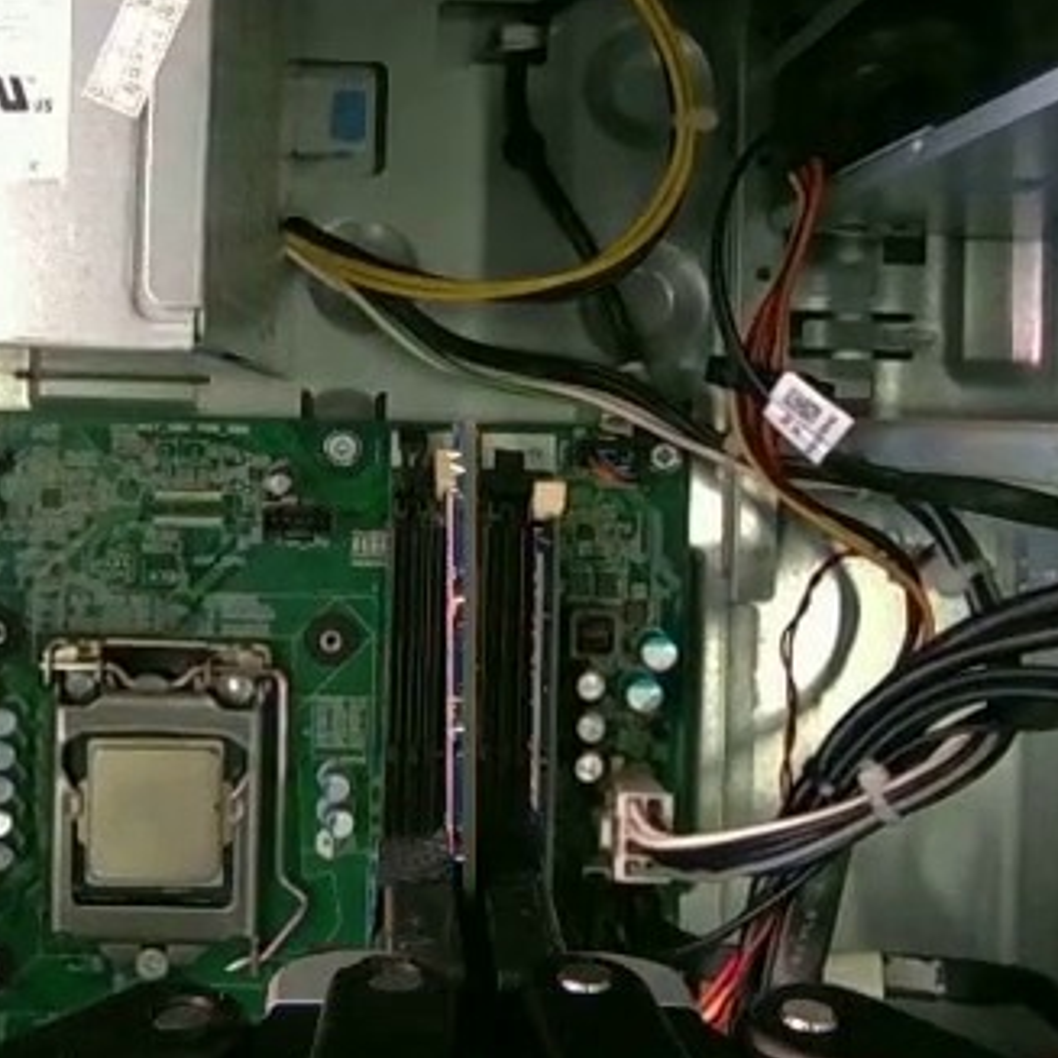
In which horizontal direction must the motherboard near (14, 697) be translated to be centred in the frame? Return JSON.
=> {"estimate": "right"}
So if the motherboard near (14, 697) were to go to where the CPU socket near (156, 719) is, what's that move in the camera's left/right, up/down and forward/back? Use centimeters. Count right and up and forward as positive. Return JSON.
=> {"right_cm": 3.2, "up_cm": -0.4, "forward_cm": -0.4}
